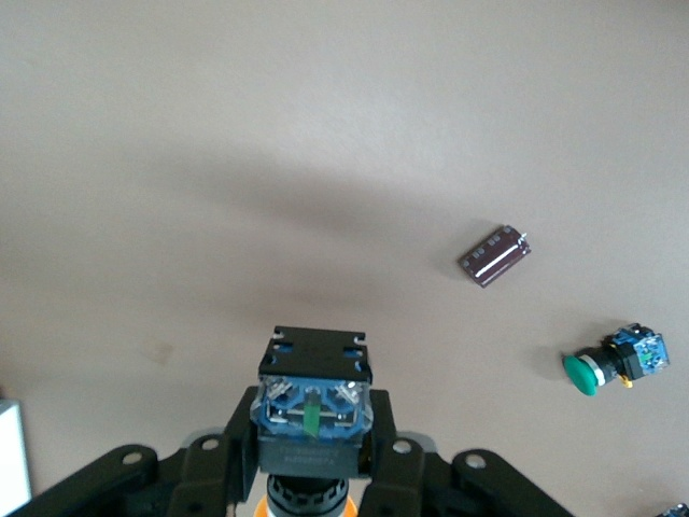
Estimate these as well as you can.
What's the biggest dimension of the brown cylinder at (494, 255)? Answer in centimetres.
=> 5.4 centimetres
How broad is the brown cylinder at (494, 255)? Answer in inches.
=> 1.3 inches
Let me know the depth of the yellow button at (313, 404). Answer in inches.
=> 5.0 inches
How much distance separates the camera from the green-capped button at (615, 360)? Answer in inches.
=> 14.5 inches
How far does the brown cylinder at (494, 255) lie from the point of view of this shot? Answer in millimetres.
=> 343 millimetres
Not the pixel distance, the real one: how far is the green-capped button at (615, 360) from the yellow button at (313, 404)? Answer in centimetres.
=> 34.9 centimetres
